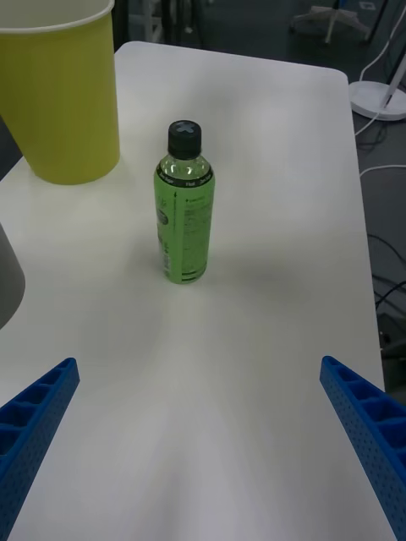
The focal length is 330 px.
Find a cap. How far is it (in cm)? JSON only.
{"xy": [182, 139], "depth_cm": 29.1}
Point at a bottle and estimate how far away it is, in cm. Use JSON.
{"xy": [183, 187], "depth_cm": 31.6}
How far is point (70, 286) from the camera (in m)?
0.43
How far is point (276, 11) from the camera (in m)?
3.44
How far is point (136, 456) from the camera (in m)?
0.32
